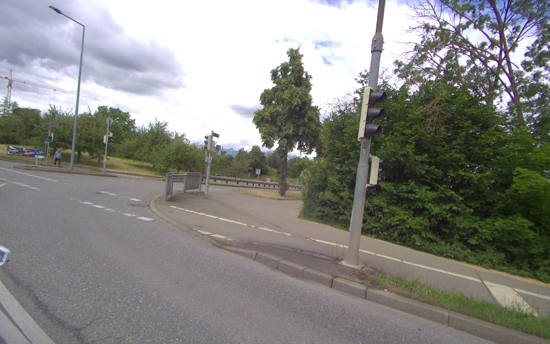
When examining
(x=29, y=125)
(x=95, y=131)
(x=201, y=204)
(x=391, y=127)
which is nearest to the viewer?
(x=391, y=127)

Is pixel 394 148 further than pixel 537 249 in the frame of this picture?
Yes

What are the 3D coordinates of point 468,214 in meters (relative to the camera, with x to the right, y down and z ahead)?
(5.66, 0.99, 8.33)

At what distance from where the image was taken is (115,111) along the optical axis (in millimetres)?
54497

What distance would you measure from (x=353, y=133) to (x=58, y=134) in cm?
3511

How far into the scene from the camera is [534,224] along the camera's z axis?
748 centimetres

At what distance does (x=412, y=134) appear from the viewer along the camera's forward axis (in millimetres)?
8972

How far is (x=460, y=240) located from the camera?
8.61 meters

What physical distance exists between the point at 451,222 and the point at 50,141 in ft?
129

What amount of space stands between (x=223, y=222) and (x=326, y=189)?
5131mm

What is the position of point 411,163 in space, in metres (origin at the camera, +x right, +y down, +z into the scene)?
(4.34, -0.51, 9.11)

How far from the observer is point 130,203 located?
1000 cm

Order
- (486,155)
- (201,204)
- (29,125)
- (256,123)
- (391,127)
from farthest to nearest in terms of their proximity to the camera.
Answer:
(29,125), (256,123), (201,204), (391,127), (486,155)

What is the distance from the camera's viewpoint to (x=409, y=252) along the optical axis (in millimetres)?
7991

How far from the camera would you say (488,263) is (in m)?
7.58

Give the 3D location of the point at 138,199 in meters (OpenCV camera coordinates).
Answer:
(-5.35, 0.76, 10.97)

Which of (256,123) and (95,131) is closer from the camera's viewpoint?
(256,123)

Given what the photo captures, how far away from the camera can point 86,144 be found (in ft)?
111

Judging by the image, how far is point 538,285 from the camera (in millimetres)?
6519

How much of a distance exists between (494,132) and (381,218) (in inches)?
165

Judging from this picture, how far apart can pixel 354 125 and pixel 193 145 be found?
35558mm

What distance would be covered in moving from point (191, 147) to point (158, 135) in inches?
318

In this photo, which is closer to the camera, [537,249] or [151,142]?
[537,249]
